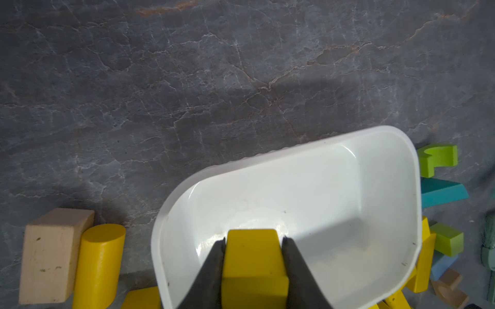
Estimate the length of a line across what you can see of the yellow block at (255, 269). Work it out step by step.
Real size ≈ 2.6 cm
Endpoints: (222, 269), (285, 269)
Size in the image = 285 − 222 = 63 px
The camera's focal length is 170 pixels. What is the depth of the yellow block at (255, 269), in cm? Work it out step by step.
Depth = focal length × real size / size in the image = 170 × 2.6 / 63 = 7.0 cm
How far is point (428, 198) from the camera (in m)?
0.254
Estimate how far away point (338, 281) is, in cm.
18.9
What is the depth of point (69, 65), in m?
0.146
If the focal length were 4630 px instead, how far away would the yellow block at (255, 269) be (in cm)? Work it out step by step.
Depth = focal length × real size / size in the image = 4630 × 2.6 / 63 = 191.1 cm
